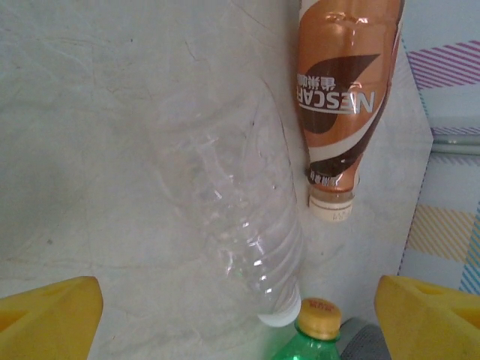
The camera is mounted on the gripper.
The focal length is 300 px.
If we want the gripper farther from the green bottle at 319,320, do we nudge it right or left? Left.
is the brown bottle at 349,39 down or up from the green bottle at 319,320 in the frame Up.
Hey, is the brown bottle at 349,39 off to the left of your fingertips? No.
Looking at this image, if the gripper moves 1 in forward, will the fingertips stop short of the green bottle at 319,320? Yes.
